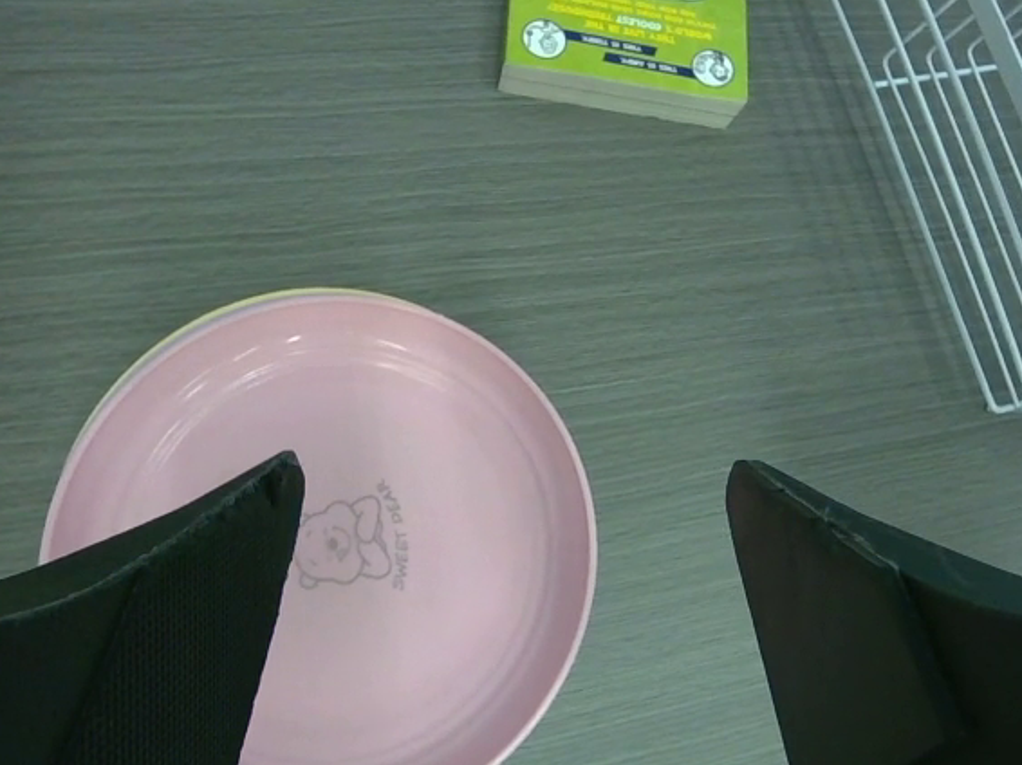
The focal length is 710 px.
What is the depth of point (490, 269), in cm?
35.3
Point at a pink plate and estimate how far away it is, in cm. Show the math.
Location: (437, 598)
Opposite edges: (183, 330), (502, 759)
Span in the image = √((502 - 183)² + (759 - 330)²) = 535 px
True span ≈ 20.3 cm
Depth = focal length · true span / span in the image = 710 · 20.3 / 535 = 26.9 cm
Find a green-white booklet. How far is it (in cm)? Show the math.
Location: (638, 31)
Opposite edges: (508, 37), (746, 37)
Span in the image = 746 - 508 = 238 px
True span ≈ 13.1 cm
Depth = focal length · true span / span in the image = 710 · 13.1 / 238 = 39.1 cm
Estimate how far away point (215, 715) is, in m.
0.11
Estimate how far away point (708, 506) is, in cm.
34.8
